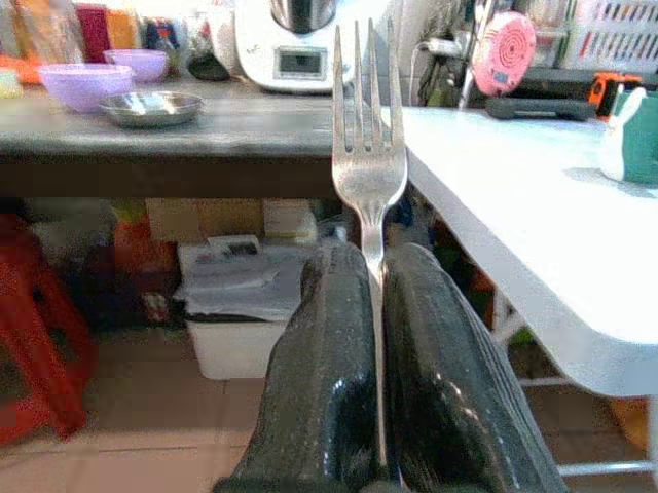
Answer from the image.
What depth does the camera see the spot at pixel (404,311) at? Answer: approx. 0.070 meters
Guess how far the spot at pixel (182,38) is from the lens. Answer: approx. 1.103 meters
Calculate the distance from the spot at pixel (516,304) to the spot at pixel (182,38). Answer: approx. 1.111 meters
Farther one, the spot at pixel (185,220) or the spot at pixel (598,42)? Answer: the spot at pixel (185,220)
